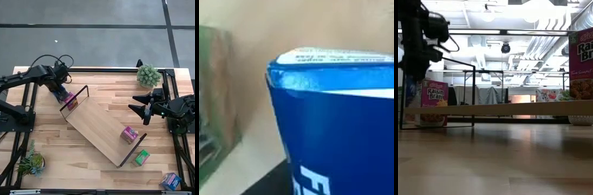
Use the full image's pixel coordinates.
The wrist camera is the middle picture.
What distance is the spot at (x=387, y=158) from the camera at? 0.066 metres
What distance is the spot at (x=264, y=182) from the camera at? 0.083 metres
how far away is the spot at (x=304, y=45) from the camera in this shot 0.236 metres
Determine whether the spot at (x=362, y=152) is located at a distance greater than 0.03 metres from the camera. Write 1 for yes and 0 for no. 1
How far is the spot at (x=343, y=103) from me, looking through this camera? 0.066 metres
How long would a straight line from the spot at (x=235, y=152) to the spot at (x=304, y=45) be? 0.083 metres
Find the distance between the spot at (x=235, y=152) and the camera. 0.252 metres
